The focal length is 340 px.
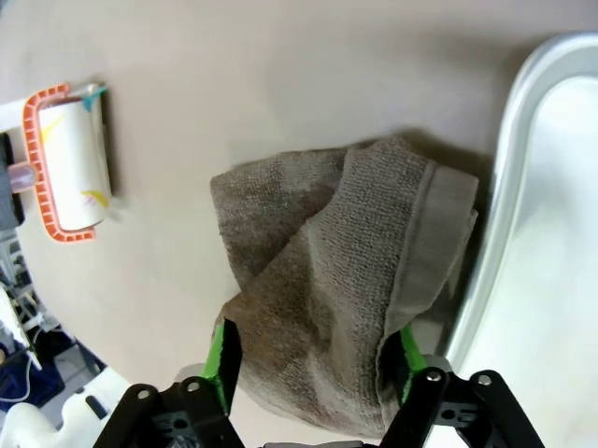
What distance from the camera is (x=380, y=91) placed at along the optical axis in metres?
0.148

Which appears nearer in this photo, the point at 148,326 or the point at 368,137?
the point at 368,137

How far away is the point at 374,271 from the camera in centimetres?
11.4

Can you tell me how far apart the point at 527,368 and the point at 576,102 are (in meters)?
0.146

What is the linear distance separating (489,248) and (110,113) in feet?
0.944

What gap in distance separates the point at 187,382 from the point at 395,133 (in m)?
0.136

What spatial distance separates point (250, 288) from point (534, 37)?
0.185m

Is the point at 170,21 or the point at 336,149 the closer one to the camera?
the point at 336,149

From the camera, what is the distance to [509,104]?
0.335 ft

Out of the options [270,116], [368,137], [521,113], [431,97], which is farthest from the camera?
[270,116]

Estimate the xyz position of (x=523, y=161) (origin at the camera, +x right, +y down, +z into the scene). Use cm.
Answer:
(9.8, -3.0, 12.4)

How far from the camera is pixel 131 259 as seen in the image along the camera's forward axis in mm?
307

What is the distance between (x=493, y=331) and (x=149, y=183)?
260 mm

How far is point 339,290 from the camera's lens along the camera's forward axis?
121mm

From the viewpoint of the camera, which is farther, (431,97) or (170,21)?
(170,21)

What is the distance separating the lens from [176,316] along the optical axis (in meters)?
0.304

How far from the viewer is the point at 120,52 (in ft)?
0.716

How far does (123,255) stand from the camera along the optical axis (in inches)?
12.28

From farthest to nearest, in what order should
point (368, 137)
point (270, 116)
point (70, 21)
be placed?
point (70, 21) > point (270, 116) > point (368, 137)

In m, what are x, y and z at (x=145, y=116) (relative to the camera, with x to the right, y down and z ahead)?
(-0.115, -0.086, 0.228)

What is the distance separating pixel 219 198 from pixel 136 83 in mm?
128

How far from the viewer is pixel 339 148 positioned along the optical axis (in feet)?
0.546

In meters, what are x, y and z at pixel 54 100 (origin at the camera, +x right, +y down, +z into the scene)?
(-0.194, -0.104, 0.207)
